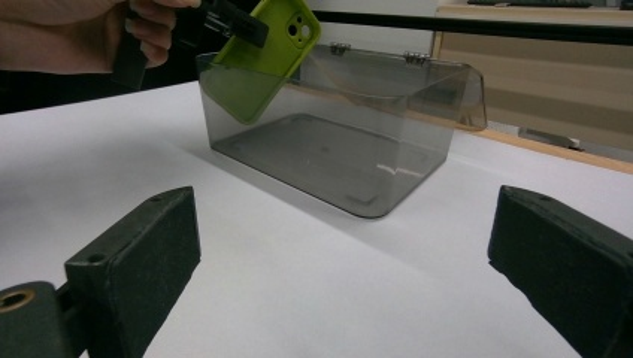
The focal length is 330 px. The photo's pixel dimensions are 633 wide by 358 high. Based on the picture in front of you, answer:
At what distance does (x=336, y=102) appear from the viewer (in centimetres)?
22.8

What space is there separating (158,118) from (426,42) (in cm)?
126.4

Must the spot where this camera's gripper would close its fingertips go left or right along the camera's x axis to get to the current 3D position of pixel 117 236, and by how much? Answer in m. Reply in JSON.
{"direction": "left", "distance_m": 0.050}

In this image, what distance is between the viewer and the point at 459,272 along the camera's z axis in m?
0.212

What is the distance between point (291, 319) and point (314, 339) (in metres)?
0.017

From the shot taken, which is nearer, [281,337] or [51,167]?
[281,337]

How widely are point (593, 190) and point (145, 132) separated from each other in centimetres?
49.4

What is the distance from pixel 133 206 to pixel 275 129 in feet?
0.442

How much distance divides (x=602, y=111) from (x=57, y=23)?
1492 millimetres

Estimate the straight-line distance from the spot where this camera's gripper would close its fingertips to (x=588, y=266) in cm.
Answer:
6.7

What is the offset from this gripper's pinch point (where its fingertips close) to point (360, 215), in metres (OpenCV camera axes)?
(0.027, 0.020, 0.147)

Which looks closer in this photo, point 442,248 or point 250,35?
point 442,248

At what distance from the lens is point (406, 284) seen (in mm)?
202

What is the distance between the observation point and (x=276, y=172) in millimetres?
305

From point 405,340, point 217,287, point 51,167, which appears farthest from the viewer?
point 51,167

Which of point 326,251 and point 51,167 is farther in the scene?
point 51,167

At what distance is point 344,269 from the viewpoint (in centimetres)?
21.3

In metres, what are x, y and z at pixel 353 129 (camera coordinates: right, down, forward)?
(0.027, -0.036, 0.228)

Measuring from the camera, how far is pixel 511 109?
4.293 ft

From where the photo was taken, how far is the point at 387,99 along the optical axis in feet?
0.683

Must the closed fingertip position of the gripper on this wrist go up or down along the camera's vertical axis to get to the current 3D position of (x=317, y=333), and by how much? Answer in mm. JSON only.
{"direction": "down", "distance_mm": 74}

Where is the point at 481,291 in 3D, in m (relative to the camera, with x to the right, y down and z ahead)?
(0.102, 0.069, 0.198)

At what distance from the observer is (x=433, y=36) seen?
135.2 cm

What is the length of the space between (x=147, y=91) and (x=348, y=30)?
125.8 cm

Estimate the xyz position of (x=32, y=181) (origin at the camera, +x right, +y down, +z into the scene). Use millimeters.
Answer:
(-263, 1, 299)

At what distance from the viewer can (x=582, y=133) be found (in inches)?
46.73

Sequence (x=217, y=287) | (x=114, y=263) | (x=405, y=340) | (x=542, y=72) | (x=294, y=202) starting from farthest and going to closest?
1. (x=542, y=72)
2. (x=294, y=202)
3. (x=217, y=287)
4. (x=405, y=340)
5. (x=114, y=263)
